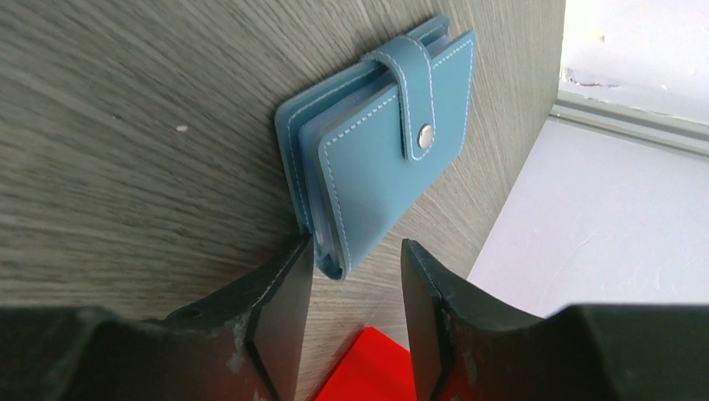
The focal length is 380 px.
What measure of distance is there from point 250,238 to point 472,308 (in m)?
0.084

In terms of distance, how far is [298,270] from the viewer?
12.2cm

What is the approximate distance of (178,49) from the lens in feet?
0.290

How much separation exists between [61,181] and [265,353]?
57 millimetres

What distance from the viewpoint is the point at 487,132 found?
304 mm

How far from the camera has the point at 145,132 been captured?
3.54 inches

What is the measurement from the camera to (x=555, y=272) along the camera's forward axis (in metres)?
0.443

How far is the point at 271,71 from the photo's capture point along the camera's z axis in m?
0.112

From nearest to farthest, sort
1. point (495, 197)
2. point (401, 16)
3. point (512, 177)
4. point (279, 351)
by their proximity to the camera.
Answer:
1. point (279, 351)
2. point (401, 16)
3. point (495, 197)
4. point (512, 177)

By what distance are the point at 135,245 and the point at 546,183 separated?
484mm

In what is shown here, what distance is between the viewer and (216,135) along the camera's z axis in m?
0.106

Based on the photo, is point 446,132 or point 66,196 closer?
point 66,196

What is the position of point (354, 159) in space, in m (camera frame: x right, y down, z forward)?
(0.000, -0.014, 0.129)

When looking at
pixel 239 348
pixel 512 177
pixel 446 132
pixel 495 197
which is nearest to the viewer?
pixel 239 348

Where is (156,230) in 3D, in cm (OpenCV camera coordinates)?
(-5.4, 0.8, 10.3)

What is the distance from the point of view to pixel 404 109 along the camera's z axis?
0.138 meters

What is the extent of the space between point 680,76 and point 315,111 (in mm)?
398

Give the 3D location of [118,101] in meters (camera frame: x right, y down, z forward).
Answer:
(-0.052, -0.022, 0.083)

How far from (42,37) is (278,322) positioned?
7.5 cm

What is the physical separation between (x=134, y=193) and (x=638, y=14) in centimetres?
39.7

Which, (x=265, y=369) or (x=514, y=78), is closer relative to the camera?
(x=265, y=369)

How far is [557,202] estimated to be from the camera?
0.463 m
